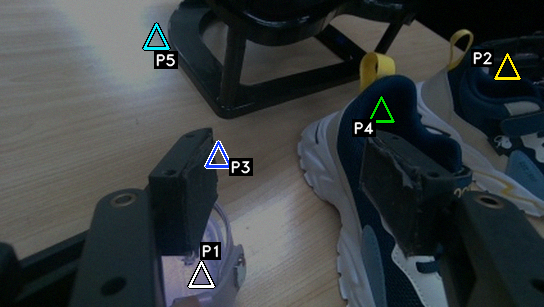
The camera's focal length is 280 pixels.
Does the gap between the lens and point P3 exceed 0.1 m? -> Yep.
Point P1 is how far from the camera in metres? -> 0.179 m.
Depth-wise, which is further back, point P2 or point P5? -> Point P5.
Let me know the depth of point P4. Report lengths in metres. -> 0.215 m.
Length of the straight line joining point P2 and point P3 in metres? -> 0.311 m.
